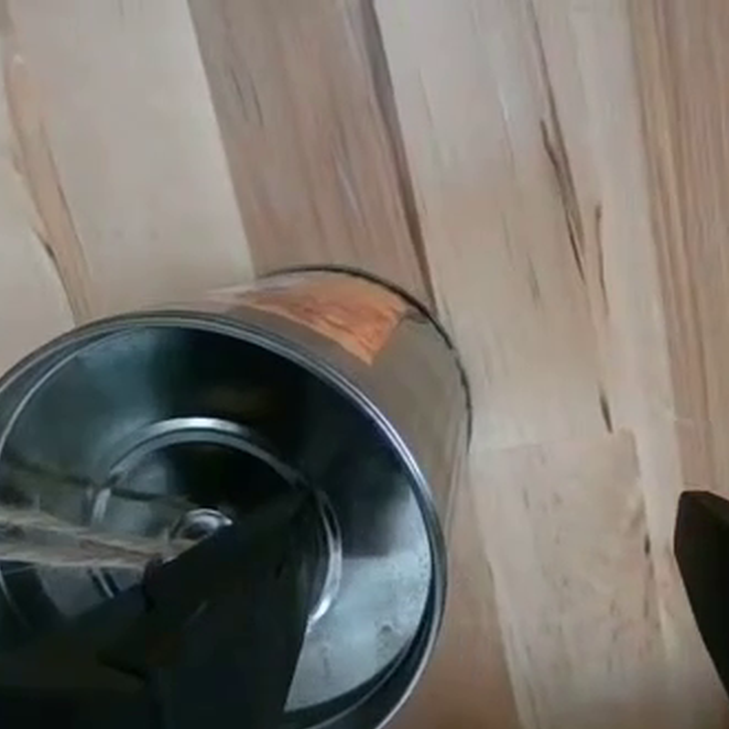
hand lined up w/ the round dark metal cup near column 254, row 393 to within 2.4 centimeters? Nope.
